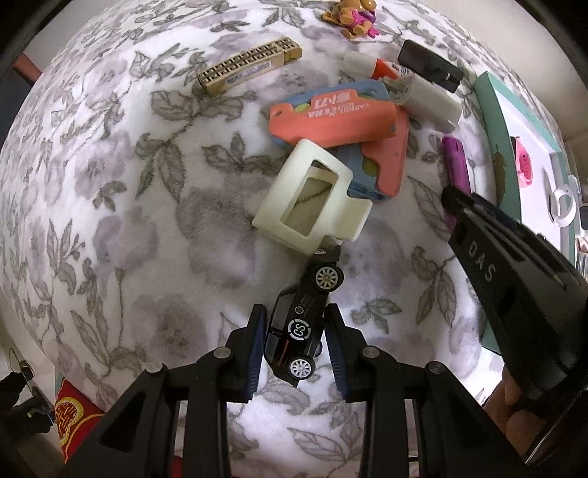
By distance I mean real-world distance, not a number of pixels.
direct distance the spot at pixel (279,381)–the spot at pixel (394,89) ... 8.1in.
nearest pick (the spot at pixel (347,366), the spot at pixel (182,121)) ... The spot at pixel (347,366).
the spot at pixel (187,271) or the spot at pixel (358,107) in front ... The spot at pixel (358,107).
